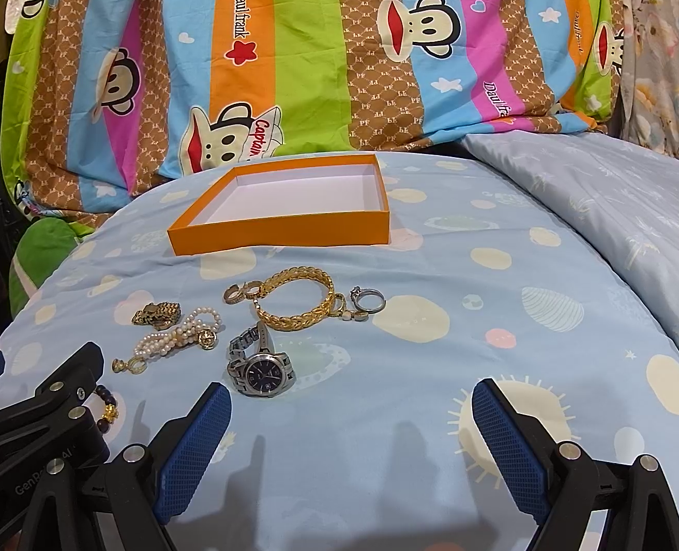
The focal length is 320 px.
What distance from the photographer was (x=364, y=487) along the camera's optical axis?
11.6cm

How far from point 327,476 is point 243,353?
0.09 meters

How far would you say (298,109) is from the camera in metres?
0.56

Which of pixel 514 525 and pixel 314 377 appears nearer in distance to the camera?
pixel 514 525

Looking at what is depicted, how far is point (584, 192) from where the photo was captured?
0.28 metres

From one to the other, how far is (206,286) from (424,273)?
6.78 inches

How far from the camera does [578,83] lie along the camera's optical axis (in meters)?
0.61

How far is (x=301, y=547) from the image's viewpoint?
3.71 inches

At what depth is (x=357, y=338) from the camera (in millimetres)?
187

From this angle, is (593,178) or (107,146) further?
(107,146)

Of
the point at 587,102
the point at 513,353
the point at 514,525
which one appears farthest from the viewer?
the point at 587,102

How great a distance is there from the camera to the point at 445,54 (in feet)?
1.81

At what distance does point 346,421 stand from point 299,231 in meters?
0.17

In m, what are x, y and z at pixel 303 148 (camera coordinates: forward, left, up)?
(0.547, 0.066, 0.231)

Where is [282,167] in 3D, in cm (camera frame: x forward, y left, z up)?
(43.3, 8.1, 15.4)

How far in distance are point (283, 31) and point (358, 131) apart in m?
0.31

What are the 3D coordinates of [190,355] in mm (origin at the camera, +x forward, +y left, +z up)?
(186, 97, -50)

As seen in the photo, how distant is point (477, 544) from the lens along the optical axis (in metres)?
0.09

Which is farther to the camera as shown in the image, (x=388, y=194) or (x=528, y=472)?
(x=388, y=194)

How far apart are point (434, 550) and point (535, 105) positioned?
790mm

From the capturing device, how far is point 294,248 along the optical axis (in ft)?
0.89

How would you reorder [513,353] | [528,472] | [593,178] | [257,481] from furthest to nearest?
[593,178], [513,353], [257,481], [528,472]

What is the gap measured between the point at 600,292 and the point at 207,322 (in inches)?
12.07
